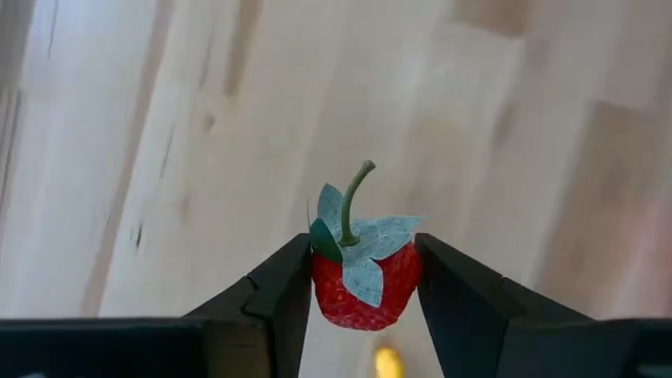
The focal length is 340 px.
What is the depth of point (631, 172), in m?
0.175
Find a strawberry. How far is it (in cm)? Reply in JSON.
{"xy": [368, 267], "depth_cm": 9.0}
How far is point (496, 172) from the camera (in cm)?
17.7
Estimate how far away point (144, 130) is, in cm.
18.1
